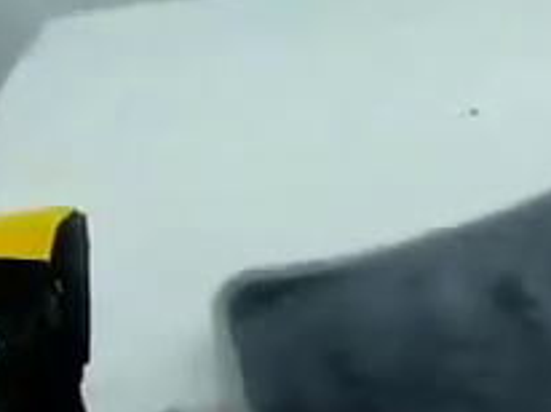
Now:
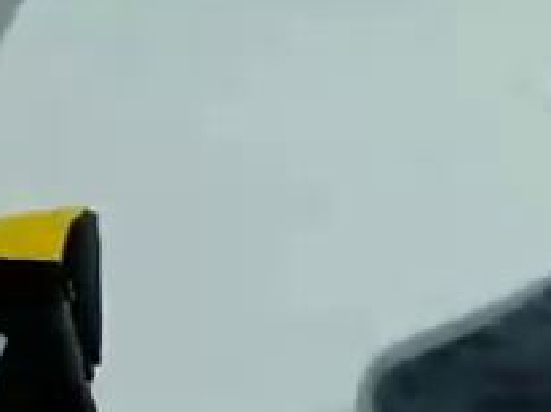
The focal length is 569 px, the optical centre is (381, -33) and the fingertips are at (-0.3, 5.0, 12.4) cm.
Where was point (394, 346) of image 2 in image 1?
[248, 272]
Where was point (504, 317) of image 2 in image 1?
[346, 267]
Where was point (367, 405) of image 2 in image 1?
[219, 310]
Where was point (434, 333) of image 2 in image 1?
[283, 269]
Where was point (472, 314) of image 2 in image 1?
[318, 261]
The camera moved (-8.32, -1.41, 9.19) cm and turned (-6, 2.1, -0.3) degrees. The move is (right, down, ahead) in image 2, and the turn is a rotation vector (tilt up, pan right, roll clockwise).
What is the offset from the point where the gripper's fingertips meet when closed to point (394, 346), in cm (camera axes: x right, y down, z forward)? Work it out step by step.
Match in image 1: (248, 272)
Lens distortion: too large to triangulate
Depth ~ 18.3 cm
Right of the camera ~ 0.5 cm
Down from the camera ~ 14.5 cm
From the fingertips = (right, down, depth) - fingertips = (0.5, 14.5, 18.3) - (-0.3, 5.0, 12.4) = (0.8, 9.5, 5.9) cm
Would closing now pinch that exact spot? no
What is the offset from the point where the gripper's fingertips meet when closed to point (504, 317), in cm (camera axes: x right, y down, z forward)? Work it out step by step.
Match in image 1: (346, 267)
Lens distortion: too large to triangulate
Depth ~ 20.5 cm
Right of the camera ~ 5.2 cm
Down from the camera ~ 14.9 cm
From the fingertips = (right, down, depth) - fingertips = (5.2, 14.9, 20.5) - (-0.3, 5.0, 12.4) = (5.5, 9.9, 8.1) cm
Would closing now pinch that exact spot? no
